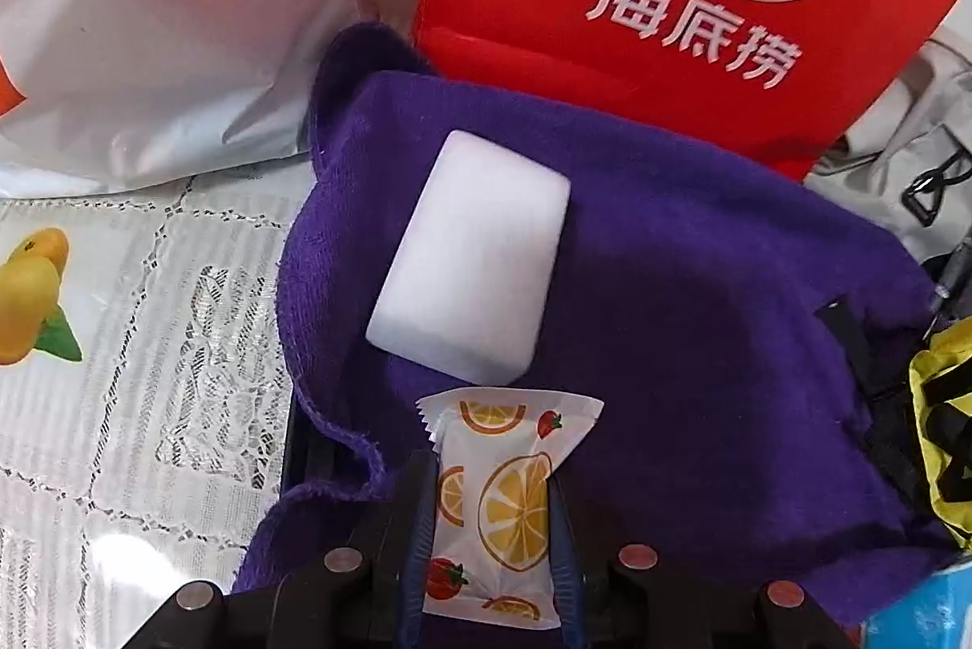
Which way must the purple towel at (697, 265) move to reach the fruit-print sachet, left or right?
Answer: left
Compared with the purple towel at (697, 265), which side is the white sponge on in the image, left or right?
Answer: left
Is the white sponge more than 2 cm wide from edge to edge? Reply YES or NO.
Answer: YES
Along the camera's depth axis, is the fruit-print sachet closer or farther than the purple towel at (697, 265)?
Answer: closer
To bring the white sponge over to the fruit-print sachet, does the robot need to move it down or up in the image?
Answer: down
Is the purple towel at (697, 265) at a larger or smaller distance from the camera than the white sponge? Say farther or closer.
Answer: farther
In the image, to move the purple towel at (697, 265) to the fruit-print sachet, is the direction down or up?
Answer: down
